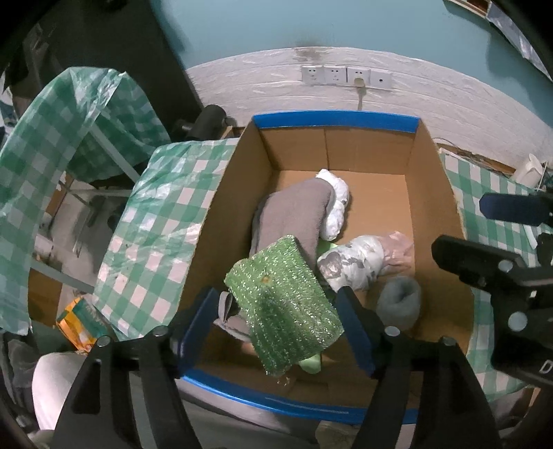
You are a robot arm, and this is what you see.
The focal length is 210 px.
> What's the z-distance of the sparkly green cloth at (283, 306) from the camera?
~6 inches.
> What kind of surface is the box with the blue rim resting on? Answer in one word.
Table
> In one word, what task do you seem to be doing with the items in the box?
Picking
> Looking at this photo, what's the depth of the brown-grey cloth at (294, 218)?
~9 inches.
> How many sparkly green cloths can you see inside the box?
Just one
